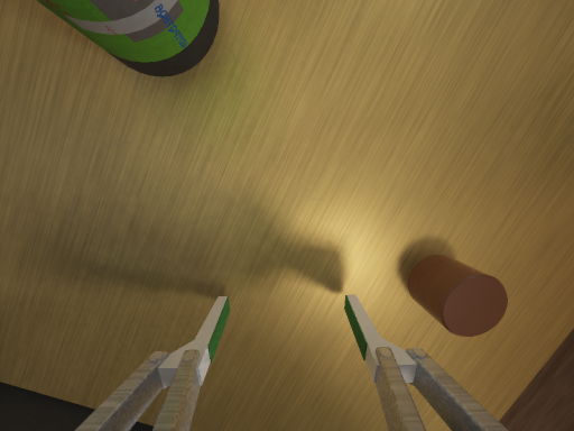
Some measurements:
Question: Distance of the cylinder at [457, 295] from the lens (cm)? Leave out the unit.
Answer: 11.4

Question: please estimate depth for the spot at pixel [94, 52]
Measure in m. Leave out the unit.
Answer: 0.110

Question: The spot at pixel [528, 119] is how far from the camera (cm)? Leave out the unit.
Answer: 12.9

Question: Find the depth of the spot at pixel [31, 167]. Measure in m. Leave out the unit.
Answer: 0.119

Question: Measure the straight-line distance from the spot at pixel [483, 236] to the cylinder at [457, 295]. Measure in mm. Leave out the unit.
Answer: 60

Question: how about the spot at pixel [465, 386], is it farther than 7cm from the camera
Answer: yes

